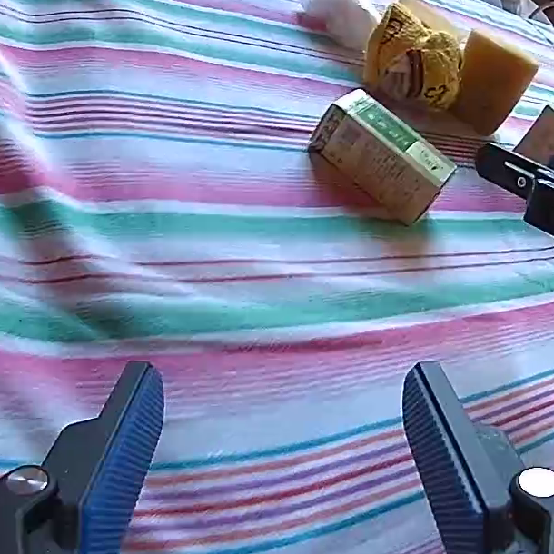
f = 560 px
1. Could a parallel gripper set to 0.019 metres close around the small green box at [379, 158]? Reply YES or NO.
NO
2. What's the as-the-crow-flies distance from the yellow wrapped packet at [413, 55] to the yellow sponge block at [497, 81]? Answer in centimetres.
Approx. 7.3 centimetres
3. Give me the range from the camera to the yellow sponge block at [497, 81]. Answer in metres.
Approx. 0.372 metres
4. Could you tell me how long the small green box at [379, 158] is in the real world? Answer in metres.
Approx. 0.072 metres
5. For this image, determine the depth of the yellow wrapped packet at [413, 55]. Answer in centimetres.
Approx. 34.7 centimetres
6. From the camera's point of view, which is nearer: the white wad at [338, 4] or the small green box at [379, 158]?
The small green box
